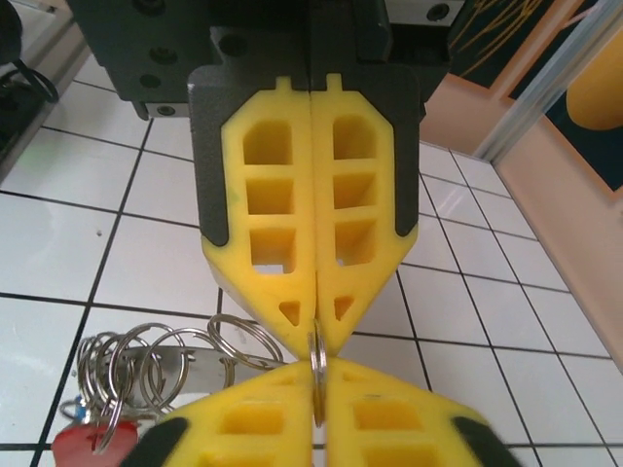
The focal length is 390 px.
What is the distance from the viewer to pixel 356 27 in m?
0.088

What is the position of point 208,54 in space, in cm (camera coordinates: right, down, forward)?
(-2.7, -4.8, 10.1)

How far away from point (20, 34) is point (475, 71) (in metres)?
0.652

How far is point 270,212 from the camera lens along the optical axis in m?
0.101

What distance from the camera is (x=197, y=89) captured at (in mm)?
82

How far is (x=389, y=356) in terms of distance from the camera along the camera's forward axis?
0.366m

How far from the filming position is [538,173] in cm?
69.7

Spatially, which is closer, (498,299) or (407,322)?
(407,322)

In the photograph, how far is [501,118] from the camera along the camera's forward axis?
0.748 m

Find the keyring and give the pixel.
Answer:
(316,364)

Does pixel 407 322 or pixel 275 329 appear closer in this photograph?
pixel 275 329

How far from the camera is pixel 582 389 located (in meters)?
0.433

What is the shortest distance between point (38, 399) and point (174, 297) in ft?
0.373

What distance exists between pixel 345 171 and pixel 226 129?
0.093 ft

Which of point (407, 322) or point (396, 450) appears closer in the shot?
point (396, 450)

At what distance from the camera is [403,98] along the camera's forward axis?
3.59 inches

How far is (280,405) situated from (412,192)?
5.7cm

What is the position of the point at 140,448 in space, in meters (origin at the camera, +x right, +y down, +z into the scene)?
(-0.025, 0.031, 0.057)
